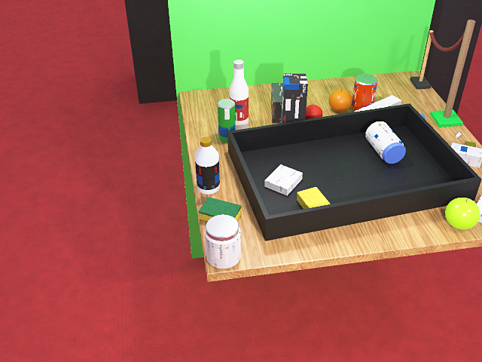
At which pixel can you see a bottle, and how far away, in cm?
(207, 167), 151.9 cm

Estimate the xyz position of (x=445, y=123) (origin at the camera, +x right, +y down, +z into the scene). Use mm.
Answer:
(661, -186, 1820)

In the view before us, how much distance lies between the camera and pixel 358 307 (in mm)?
2341

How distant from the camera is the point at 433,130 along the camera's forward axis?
168.3 centimetres

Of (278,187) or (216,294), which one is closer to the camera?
(278,187)

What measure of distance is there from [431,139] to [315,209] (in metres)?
0.512

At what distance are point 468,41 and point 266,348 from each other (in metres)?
1.314

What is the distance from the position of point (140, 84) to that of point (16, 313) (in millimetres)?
1685

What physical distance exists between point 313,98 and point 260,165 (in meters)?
0.435

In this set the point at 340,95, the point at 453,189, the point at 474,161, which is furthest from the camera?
the point at 340,95

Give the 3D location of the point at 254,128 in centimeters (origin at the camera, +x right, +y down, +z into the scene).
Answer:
(4.2, -15.8, 169.7)

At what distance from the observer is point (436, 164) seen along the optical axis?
5.484 ft

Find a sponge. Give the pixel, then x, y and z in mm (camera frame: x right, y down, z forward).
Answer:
(218,208), at (-59, 73, 1488)

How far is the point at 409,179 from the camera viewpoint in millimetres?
1617

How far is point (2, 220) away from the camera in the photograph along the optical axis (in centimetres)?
277.1

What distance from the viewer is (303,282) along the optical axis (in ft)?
8.030

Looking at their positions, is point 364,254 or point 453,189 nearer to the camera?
point 364,254

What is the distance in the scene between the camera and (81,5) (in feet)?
16.042

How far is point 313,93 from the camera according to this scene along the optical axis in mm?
2004
